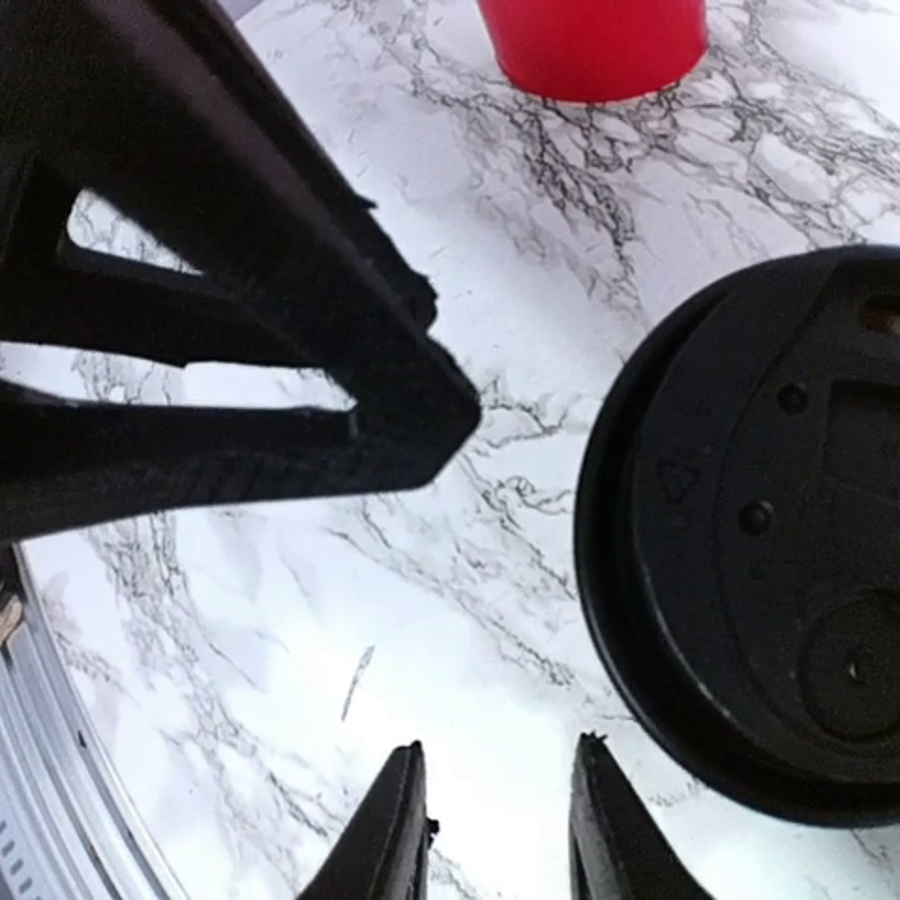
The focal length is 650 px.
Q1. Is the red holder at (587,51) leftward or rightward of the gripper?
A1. right

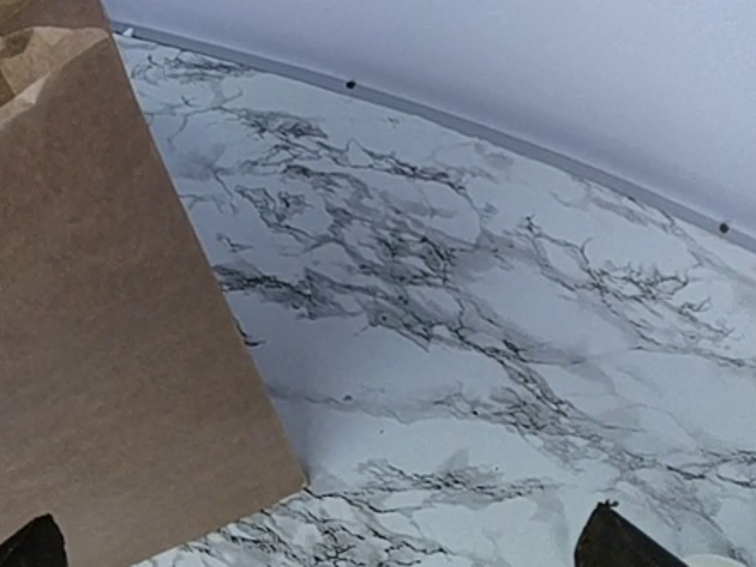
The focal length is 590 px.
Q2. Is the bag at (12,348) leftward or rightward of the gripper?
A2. left

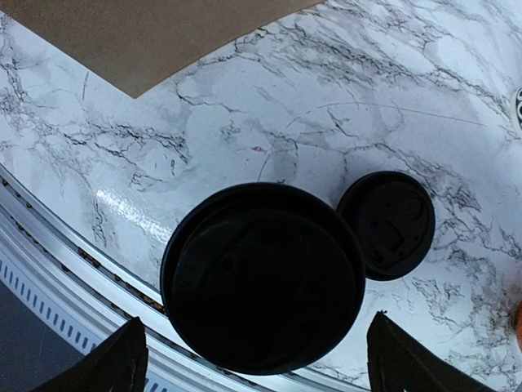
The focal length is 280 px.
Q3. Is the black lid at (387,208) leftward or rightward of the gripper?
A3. right

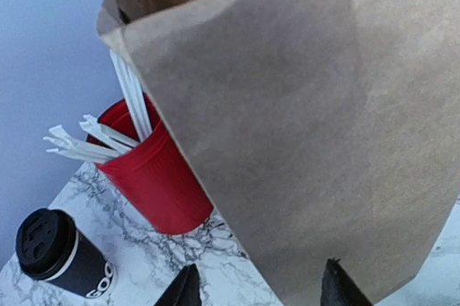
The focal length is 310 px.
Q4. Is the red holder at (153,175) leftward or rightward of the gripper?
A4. left

